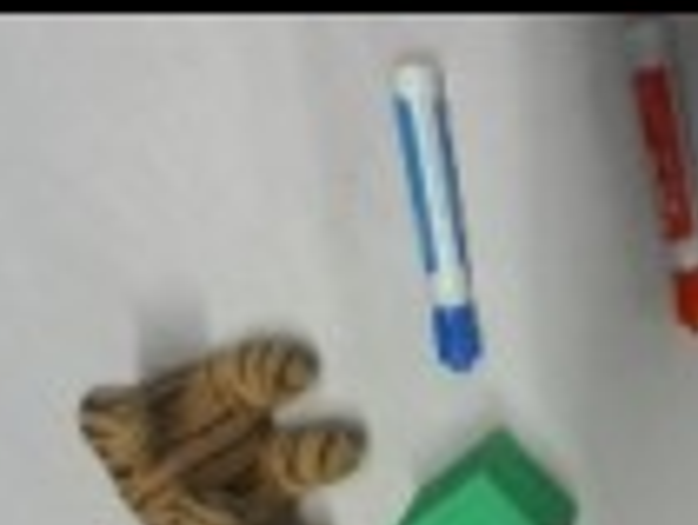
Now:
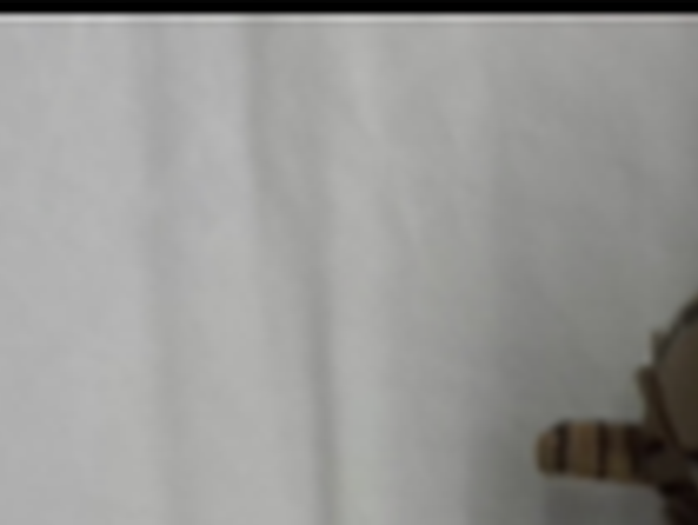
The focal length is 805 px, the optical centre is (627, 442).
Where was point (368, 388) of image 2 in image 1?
out of view
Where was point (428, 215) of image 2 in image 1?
[3, 333]
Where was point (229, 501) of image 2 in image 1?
out of view
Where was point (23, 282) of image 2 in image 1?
out of view
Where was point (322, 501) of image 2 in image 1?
out of view
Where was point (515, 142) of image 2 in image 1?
[48, 286]
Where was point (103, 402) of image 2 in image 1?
out of view
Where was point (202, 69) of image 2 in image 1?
out of view
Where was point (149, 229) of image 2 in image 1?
out of view
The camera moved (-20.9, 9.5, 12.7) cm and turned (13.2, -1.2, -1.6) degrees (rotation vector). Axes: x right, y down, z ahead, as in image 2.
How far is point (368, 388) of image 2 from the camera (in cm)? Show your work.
In image 1: out of view, so can't triangulate
Depth ≈ 24.4 cm
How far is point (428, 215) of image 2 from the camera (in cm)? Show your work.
In image 1: (3, 333)
Lens distortion: small
Corrected for the turn = (3, 333) rotated by (-13.2, 1.2, 1.6) degrees = (34, 503)
Disparity in x = 34 − 428 = -394 px
Pixels from centre = 34 − 627 = -593 px
Depth = (focal length × move right − pixels from centre × move ahead) / disparity = (805 × (-20.9) − (-593) × 12.7) / (-394) = (-16824.5 − (-7531.1)) / (-394) = -9293.4 / (-394) = 23.6 cm
